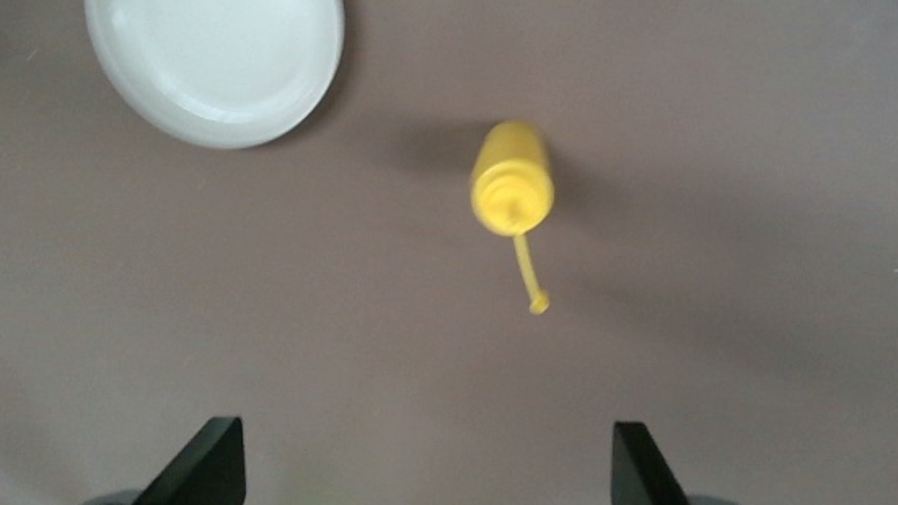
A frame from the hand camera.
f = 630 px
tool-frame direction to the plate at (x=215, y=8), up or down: Up.
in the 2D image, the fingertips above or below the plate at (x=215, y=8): Below.
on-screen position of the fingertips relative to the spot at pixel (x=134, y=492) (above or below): Above.
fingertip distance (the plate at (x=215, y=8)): 17.7 inches.
